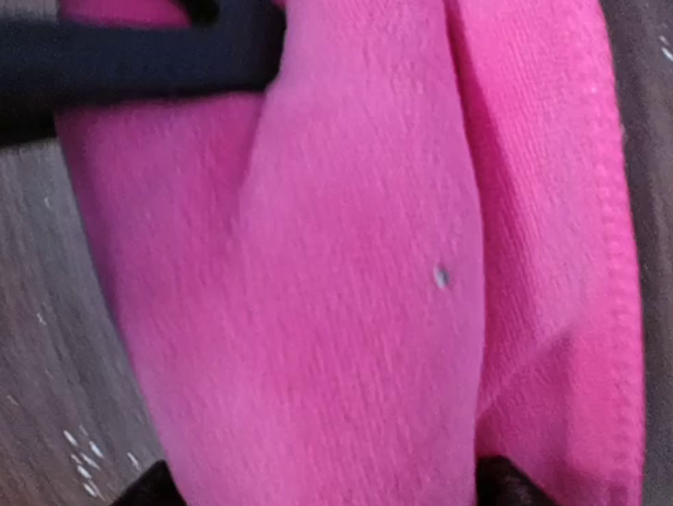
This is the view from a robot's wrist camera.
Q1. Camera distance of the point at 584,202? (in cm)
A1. 7.5 cm

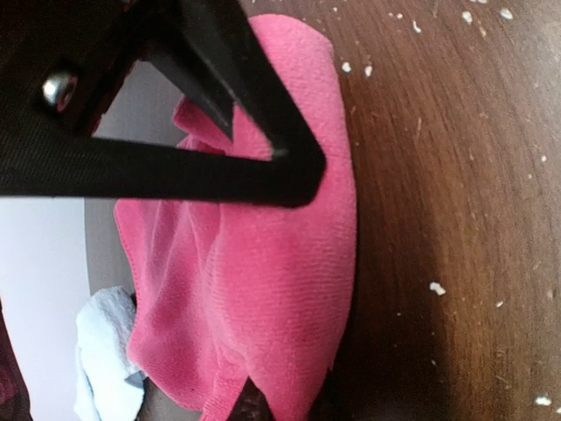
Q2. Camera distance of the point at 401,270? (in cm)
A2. 8.6 cm

